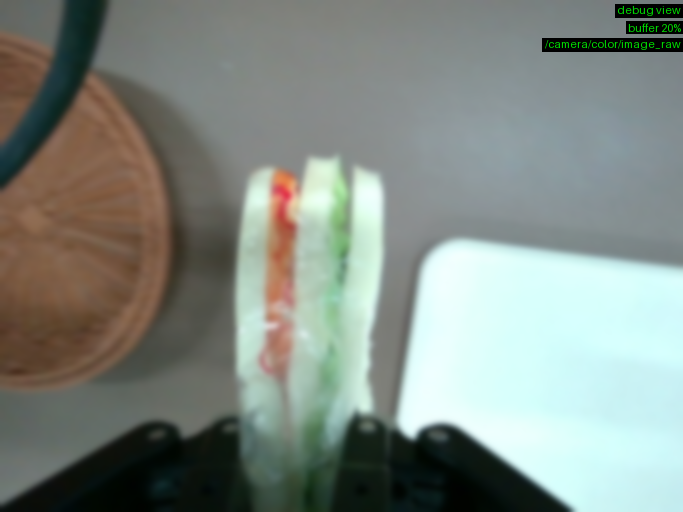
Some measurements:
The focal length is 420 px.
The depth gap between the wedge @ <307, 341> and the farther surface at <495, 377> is 25 centimetres.
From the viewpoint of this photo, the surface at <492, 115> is 34 centimetres away.
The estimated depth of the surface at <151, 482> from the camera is 10 centimetres.
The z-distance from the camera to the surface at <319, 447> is 11 centimetres.
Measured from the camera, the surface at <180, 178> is 37 centimetres away.
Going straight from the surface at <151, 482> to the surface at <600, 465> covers 41 centimetres.
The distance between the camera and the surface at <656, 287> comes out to 34 centimetres.
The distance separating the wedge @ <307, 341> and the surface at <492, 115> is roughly 29 centimetres.
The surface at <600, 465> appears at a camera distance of 37 centimetres.
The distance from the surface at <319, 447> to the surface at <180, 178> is 32 centimetres.
